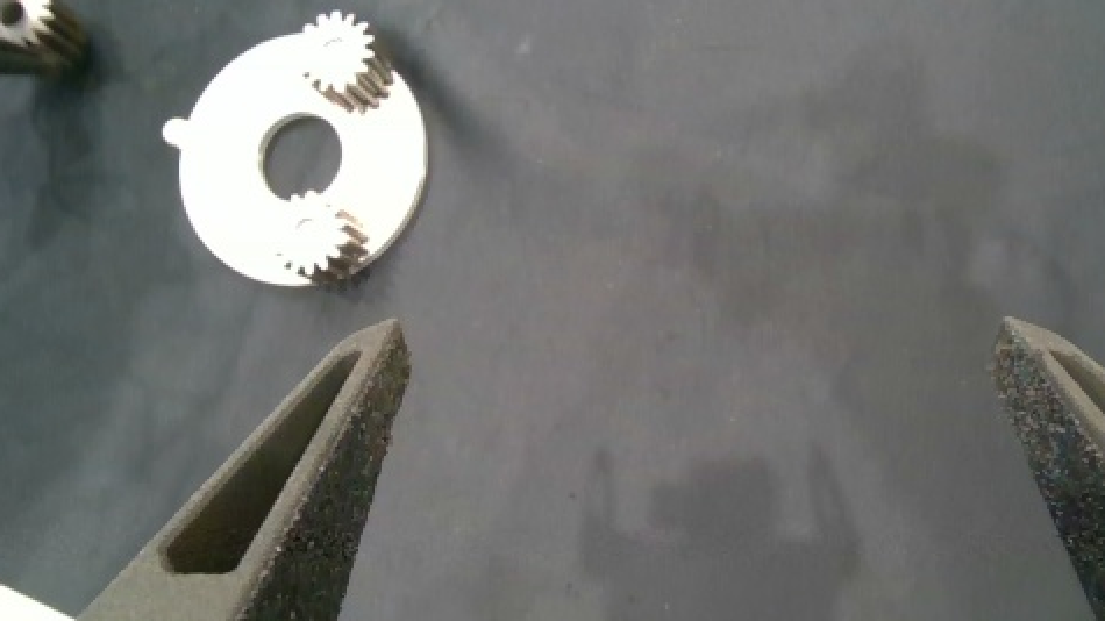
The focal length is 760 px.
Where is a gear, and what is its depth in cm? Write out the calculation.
Pixel: (347, 70)
Opposite edges: (311, 80), (373, 48)
Size in pixels = √((373 - 311)² + (80 - 48)²) = 70 px
Actual size ≈ 3.6 cm
Distance from the camera = focal length × actual size / size in pixels = 760 × 3.6 / 70 = 39.1 cm
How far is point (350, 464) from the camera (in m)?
0.100
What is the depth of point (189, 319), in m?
0.412
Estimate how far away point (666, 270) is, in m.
0.383
